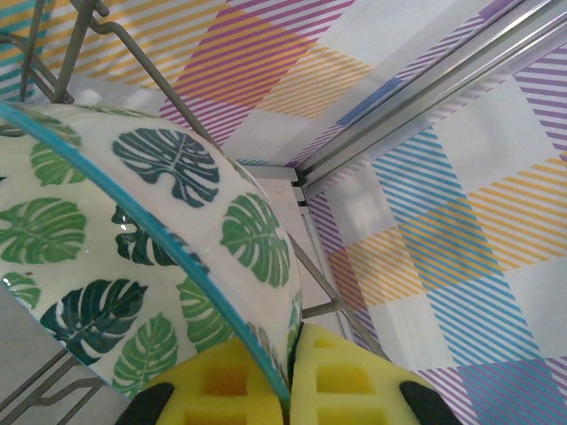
> What's the distance to the spot at pixel [219, 192] from the camera position?
about 0.073 meters
> Find the depth of the spot at pixel [259, 119].
about 0.359 meters
> Does the spot at pixel [230, 58] appear closer to the camera than the spot at pixel [151, 267] in this picture? True or false?
false
> I'd like the distance from the camera to the spot at pixel [114, 213].
about 0.135 meters
> What distance separates the spot at pixel [259, 119] from the spot at pixel [295, 204]?
about 0.125 meters
> So is the spot at pixel [295, 204] further from the camera than 0.3 meters, would you say? True or false?
true
> Find the depth of the spot at pixel [420, 343].
about 0.421 meters
> Quick check: how far is the spot at pixel [114, 213] from the spot at pixel [230, 58]?
about 0.177 meters
